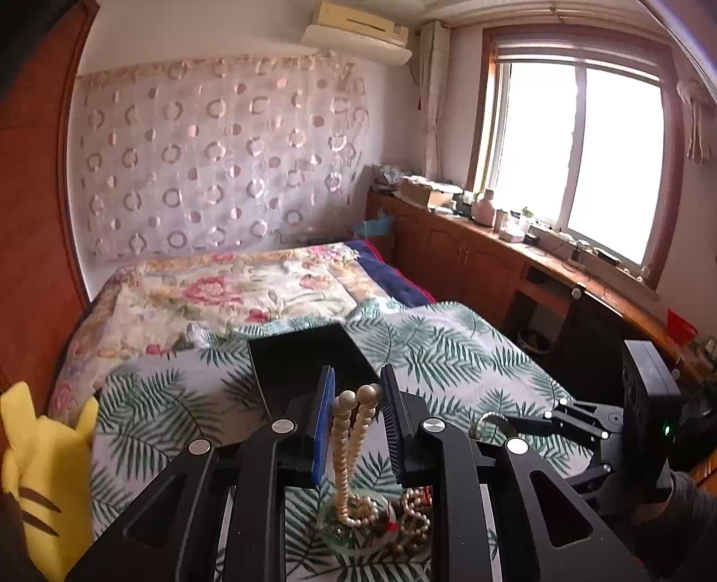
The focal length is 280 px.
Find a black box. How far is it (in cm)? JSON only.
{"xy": [287, 362], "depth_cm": 35.0}
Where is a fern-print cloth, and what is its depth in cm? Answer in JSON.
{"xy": [160, 403], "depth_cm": 27.2}
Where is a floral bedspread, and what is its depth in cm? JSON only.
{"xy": [143, 312], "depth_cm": 80.8}
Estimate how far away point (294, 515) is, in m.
0.199
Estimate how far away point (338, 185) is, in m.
2.089
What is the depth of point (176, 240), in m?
1.686
